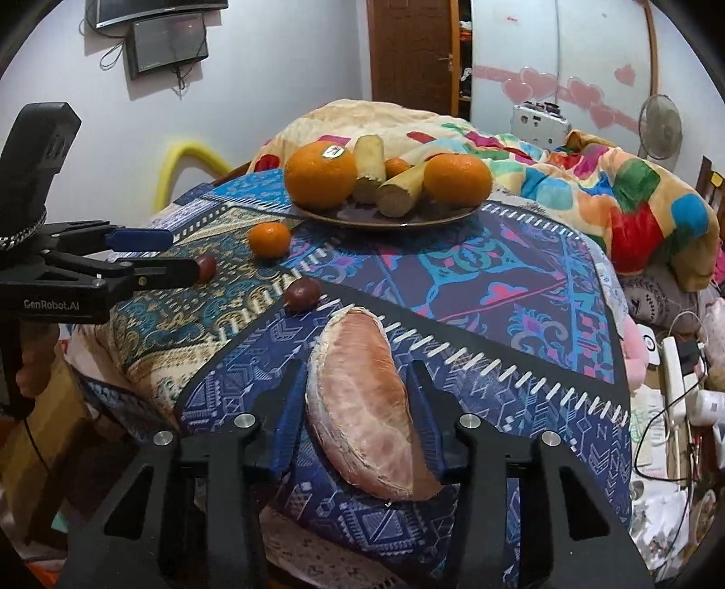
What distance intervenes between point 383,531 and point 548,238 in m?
0.28

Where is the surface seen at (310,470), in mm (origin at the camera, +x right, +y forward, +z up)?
(-18, 99, -70)

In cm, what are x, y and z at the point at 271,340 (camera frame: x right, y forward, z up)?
(-4.6, 15.1, -2.3)

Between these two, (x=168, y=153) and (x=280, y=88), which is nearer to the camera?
(x=168, y=153)

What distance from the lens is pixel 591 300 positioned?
160mm

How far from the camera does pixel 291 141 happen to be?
0.69 meters

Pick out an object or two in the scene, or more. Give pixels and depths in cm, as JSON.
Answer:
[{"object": "pomelo wedge", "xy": [362, 399], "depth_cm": 10.4}, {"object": "patterned cloth", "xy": [476, 290], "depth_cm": 17.9}]

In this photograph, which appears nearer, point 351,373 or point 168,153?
point 351,373

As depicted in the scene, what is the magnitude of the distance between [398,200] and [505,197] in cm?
14.8

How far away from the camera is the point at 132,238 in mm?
160

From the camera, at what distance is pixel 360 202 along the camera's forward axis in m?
0.27

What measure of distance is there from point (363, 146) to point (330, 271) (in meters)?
0.18

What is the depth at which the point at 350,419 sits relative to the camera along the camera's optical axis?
98 millimetres

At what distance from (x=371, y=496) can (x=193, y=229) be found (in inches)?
12.29

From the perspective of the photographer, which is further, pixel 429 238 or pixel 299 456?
pixel 429 238

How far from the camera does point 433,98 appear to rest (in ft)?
6.60

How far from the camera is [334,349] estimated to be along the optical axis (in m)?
0.12

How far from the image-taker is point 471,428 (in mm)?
71
